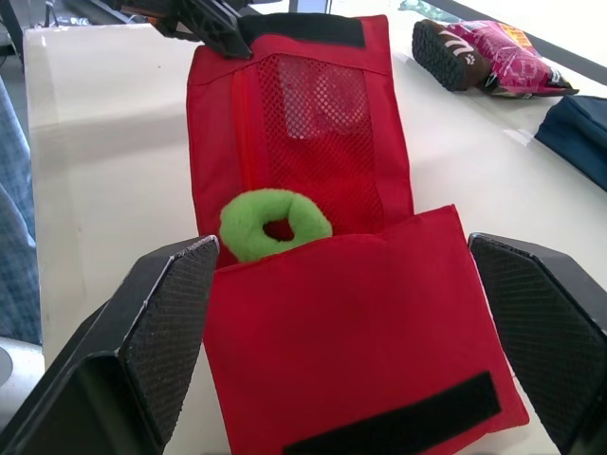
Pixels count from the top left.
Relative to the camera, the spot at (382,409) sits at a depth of 19.1 cm.
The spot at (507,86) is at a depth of 52.4 cm.
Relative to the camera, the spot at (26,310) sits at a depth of 74.3 cm.
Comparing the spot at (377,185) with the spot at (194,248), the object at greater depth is the spot at (377,185).
